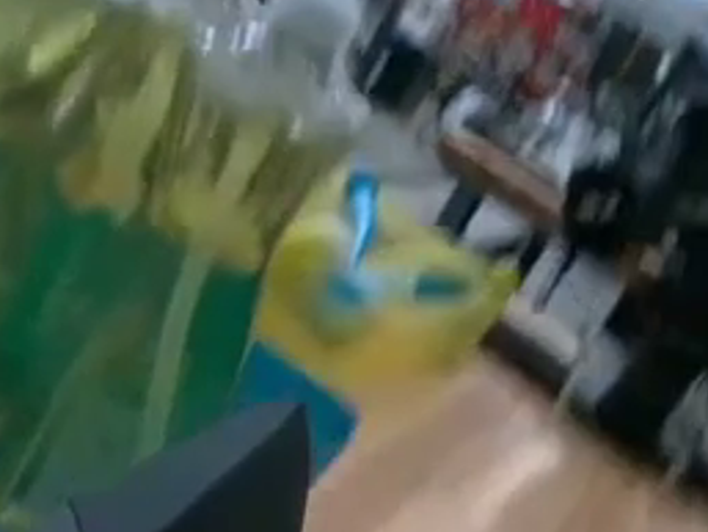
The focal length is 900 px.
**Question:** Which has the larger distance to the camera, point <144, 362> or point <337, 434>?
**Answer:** point <337, 434>

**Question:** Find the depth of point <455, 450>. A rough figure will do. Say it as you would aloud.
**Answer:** five hundred sixty-four millimetres

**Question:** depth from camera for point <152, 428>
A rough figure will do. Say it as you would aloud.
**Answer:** three hundred twenty-four millimetres

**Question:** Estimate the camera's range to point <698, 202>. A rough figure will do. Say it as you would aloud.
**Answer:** five hundred forty-six millimetres

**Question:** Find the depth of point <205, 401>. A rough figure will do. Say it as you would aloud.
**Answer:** three hundred twenty-five millimetres

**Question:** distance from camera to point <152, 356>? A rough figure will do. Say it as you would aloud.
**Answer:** three hundred twenty millimetres

